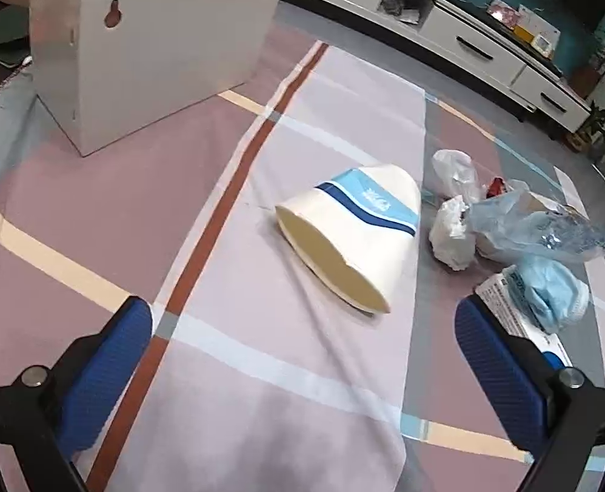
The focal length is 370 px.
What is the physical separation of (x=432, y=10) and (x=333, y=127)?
1.61m

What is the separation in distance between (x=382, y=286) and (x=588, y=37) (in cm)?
250.4

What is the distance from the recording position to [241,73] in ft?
1.02

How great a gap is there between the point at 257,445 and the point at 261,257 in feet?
0.38

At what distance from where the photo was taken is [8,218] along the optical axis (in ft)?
0.58

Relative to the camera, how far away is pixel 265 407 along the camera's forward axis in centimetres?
18.4

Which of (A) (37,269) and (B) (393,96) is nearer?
(A) (37,269)

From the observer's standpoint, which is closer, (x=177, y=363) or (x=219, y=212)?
(x=177, y=363)

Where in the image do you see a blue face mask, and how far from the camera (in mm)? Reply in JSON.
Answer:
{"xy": [552, 292], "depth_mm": 243}

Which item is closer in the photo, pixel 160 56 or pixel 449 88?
pixel 160 56

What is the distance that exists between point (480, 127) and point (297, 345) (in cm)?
43.5

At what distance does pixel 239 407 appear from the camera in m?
0.18

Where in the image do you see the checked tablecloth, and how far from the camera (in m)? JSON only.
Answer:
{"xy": [73, 229], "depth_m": 0.193}

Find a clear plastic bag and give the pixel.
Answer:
[546, 229]

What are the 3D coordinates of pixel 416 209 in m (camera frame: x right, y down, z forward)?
(0.080, -0.024, 0.252)

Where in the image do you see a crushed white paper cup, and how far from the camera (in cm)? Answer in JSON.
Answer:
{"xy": [355, 229], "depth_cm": 22.8}

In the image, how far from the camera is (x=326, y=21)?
155.9 centimetres

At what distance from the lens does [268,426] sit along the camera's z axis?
179 millimetres

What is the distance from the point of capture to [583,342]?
0.31 meters

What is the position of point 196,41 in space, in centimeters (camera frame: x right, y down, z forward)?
(-7.6, -14.3, 22.8)

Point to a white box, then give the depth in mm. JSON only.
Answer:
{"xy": [152, 34], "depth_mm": 189}

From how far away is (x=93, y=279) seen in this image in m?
0.18
